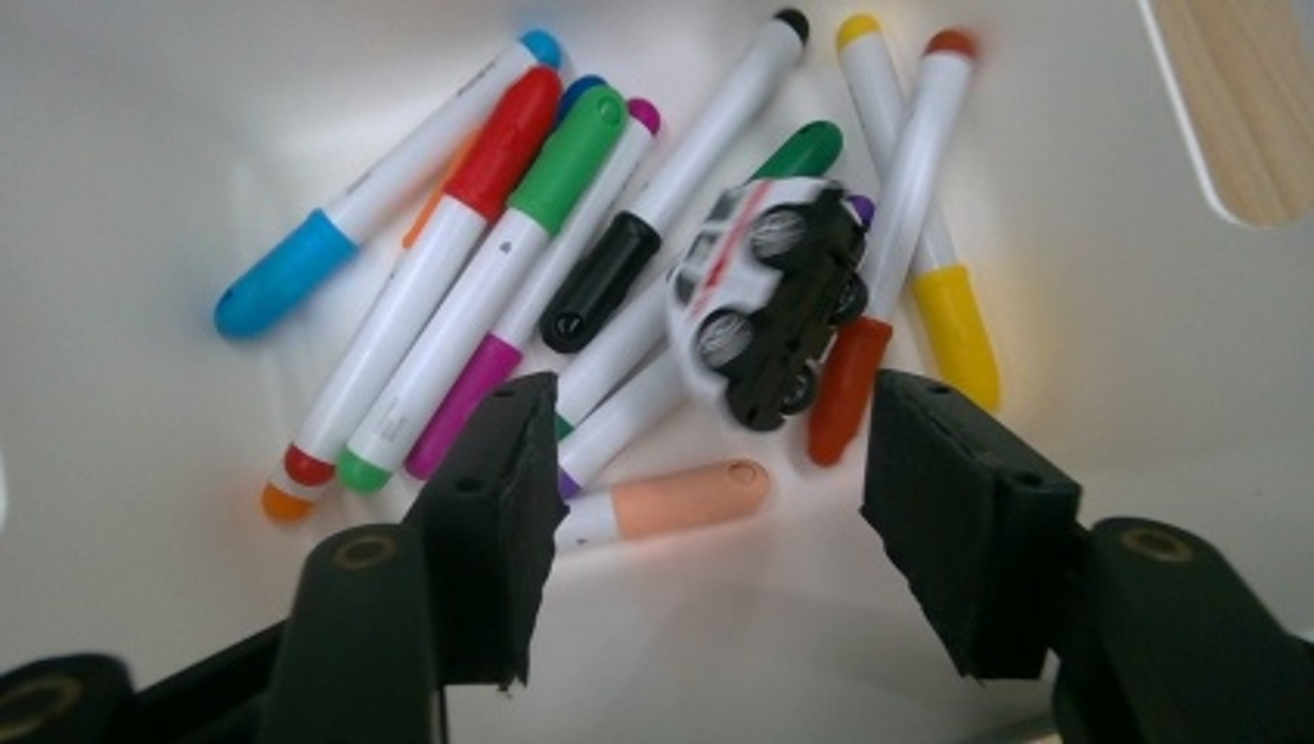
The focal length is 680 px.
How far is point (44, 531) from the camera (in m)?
0.137
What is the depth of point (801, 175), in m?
0.213
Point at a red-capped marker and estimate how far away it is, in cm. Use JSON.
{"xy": [519, 128], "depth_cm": 20.8}
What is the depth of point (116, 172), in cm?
17.5
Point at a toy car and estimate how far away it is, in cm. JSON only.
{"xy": [763, 283], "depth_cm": 16.2}
